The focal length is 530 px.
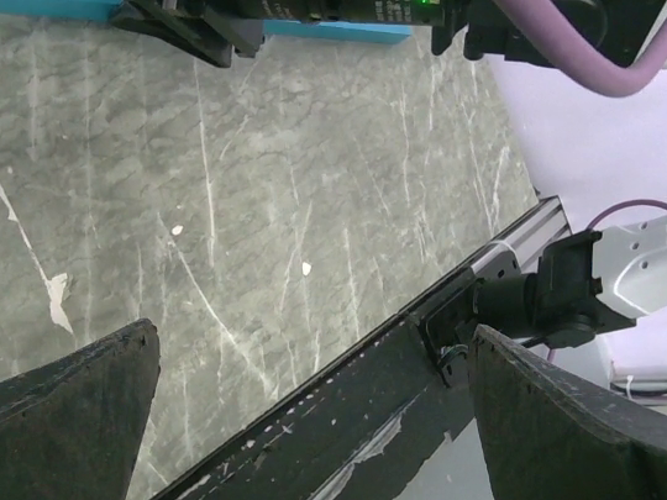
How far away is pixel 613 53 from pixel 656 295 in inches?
10.05

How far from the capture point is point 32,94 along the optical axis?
0.969ft

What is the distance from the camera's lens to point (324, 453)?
14.93 inches

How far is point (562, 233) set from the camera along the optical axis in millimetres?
738

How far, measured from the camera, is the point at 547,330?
46.2 cm

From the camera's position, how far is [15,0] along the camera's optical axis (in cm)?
29.0

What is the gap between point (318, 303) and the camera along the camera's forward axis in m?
0.407

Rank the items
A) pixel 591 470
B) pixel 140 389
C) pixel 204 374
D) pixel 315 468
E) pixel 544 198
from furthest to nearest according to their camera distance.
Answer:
pixel 544 198 → pixel 315 468 → pixel 204 374 → pixel 140 389 → pixel 591 470

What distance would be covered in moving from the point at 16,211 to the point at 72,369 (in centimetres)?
21.2

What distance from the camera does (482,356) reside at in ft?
0.434

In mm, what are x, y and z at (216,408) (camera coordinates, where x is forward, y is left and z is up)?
(331, 73, -99)

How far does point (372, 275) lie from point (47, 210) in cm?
25.5

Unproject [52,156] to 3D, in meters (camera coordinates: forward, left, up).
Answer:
(0.296, 0.155, 0.052)

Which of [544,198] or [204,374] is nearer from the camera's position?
[204,374]

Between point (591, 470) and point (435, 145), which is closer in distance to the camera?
point (591, 470)

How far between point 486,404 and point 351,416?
29.1cm

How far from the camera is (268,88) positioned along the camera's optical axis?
1.371 ft

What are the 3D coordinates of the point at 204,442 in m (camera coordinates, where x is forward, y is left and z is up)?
(0.321, 0.079, -0.118)

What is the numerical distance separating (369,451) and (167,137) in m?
0.271

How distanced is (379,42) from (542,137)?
32.0cm

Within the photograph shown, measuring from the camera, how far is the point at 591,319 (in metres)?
0.435

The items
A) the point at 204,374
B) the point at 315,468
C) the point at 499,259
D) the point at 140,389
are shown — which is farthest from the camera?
the point at 499,259

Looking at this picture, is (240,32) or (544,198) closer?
(240,32)
